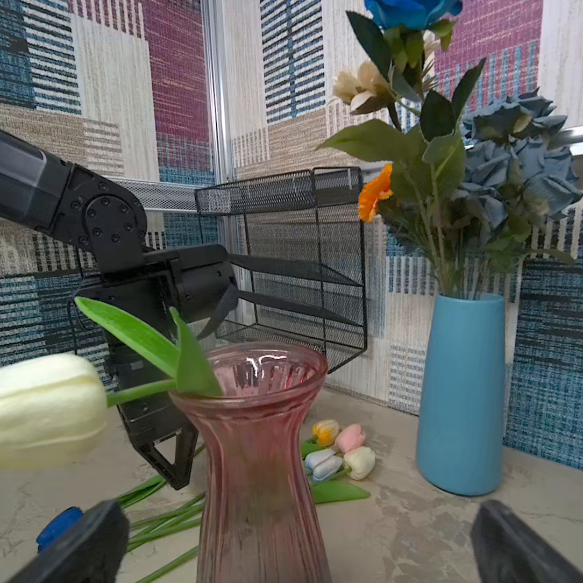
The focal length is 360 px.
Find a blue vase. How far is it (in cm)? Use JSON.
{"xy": [464, 372], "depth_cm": 39.8}
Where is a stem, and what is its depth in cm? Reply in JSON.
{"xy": [163, 570], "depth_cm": 34.7}
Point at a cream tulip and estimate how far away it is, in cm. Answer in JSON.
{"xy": [30, 406], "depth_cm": 11.4}
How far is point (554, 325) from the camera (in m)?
0.500
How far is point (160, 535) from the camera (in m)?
0.387
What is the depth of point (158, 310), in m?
0.338
